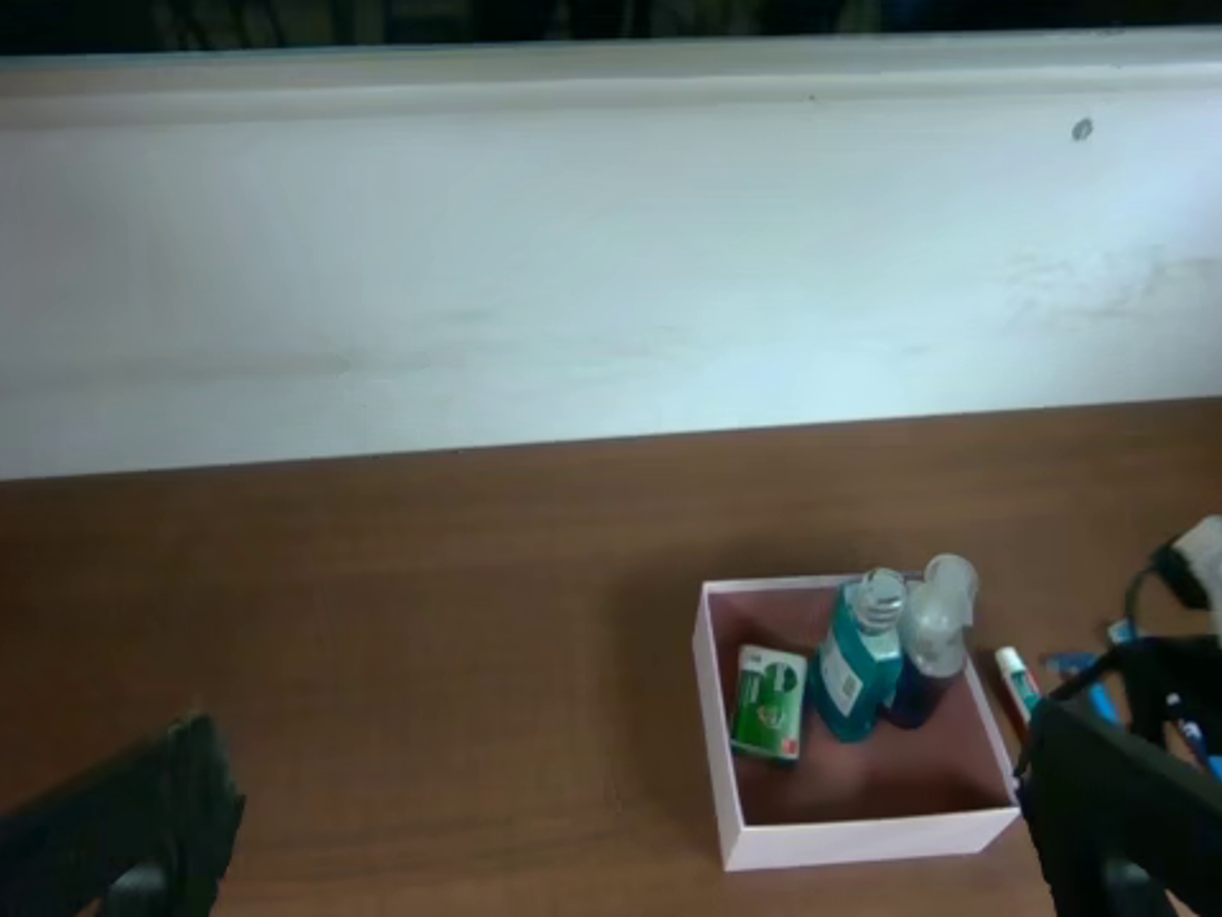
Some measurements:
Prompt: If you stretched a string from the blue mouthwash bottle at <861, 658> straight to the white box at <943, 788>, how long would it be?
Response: 0.148 m.

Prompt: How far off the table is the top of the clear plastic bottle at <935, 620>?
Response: 0.166 m.

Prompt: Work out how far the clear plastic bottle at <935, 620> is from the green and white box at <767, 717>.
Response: 0.154 m.

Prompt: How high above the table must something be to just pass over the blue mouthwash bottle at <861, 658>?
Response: 0.159 m.

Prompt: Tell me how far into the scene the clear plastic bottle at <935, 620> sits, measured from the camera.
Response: 0.583 m.

